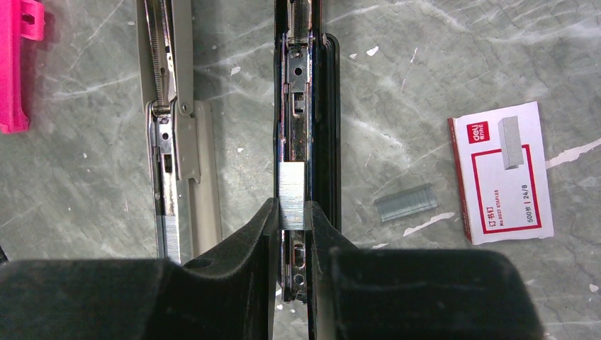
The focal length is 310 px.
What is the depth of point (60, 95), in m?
0.219
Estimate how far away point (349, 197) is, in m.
0.184
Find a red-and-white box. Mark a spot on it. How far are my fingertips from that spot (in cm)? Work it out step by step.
Where the fingertips would meet: at (294, 207), depth ≈ 14.9 cm
Red-and-white box: at (497, 134), depth ≈ 15.3 cm
Ahead = object depth - fingertip depth = 15.3 - 14.9 = 0.4 cm
Right of the fingertips ≈ 10.2 cm
Down from the fingertips ≈ -3.5 cm
Total distance = √(ahead² + right² + down²) = √(0.4² + 10.2² + (-3.5)²) = 10.8 cm
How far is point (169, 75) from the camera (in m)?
0.173
